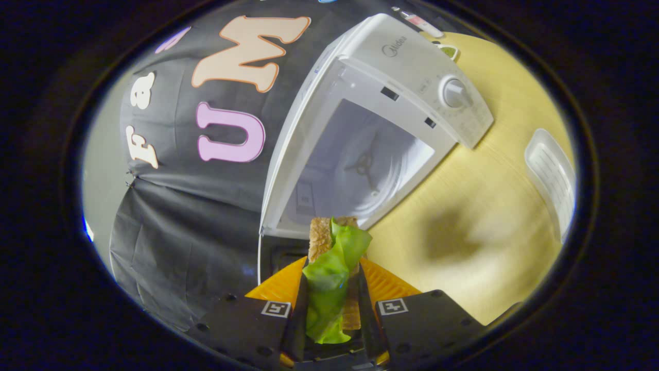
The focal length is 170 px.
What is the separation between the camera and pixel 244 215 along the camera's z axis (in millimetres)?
792

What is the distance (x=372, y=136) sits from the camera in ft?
1.187

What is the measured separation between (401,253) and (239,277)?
3.232 ft

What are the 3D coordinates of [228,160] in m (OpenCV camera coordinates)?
(-0.414, -0.136, 0.573)

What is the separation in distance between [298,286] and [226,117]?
0.586 m

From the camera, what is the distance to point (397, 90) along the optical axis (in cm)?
12.9

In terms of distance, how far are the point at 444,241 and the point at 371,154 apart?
0.265 meters

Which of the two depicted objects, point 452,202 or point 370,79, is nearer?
point 370,79

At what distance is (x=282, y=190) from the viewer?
22.7cm

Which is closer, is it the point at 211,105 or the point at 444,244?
the point at 444,244

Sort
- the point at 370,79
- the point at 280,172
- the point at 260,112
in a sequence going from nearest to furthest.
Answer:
1. the point at 370,79
2. the point at 280,172
3. the point at 260,112

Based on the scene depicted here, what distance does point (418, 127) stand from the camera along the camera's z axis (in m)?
0.181

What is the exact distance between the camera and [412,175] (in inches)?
10.92

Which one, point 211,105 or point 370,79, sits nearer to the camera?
point 370,79

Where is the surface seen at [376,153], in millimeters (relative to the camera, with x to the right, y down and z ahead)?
(107, -96, 364)

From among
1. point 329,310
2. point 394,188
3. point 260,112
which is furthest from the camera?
point 260,112

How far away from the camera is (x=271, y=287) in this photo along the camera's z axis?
0.276ft

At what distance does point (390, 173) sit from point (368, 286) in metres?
0.282

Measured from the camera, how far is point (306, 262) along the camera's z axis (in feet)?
0.414

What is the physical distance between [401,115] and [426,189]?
0.178 meters

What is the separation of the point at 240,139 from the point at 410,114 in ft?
1.834

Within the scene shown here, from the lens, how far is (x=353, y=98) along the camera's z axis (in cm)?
13.7

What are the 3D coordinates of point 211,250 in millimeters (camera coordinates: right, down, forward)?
(-689, 402, 719)
